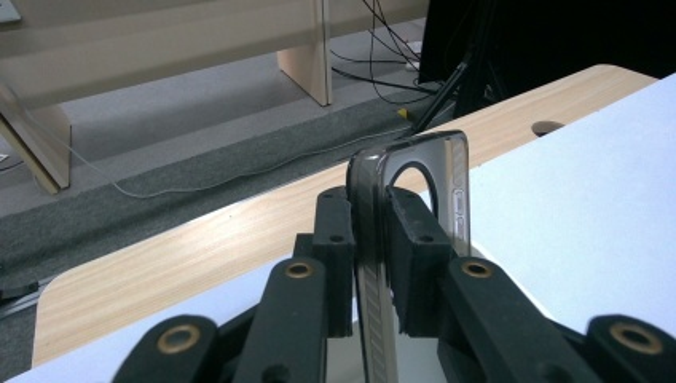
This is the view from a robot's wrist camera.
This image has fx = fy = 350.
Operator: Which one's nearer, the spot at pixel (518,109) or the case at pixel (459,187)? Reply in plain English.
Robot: Comparing how far the spot at pixel (518,109) and the case at pixel (459,187) are from the camera, the nearer is the case at pixel (459,187).
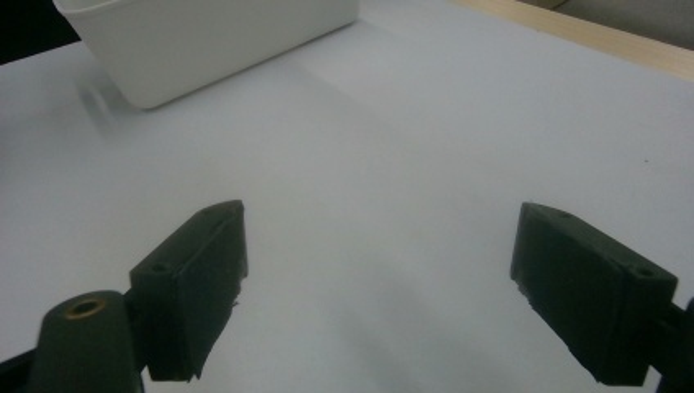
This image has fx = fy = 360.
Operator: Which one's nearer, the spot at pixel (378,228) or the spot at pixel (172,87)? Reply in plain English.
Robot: Comparing how far the spot at pixel (378,228) and the spot at pixel (172,87) are from the camera, the nearer is the spot at pixel (378,228).
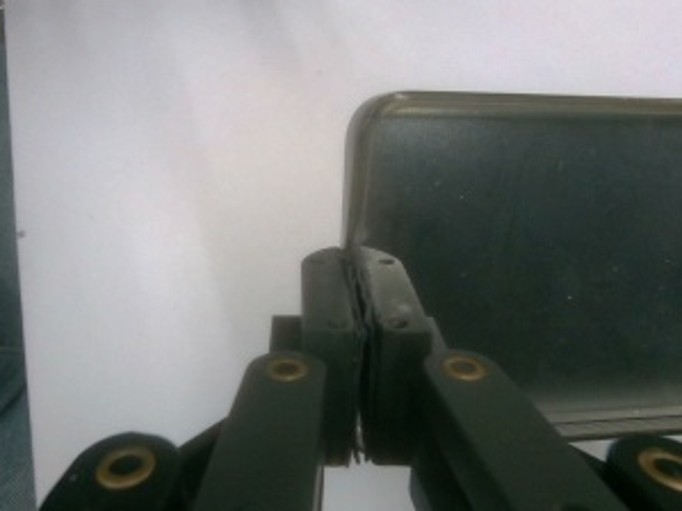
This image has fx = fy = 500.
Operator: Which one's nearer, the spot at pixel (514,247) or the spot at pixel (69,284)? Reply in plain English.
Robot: Comparing how far the spot at pixel (514,247) and the spot at pixel (69,284) are from the camera, the nearer is the spot at pixel (514,247).
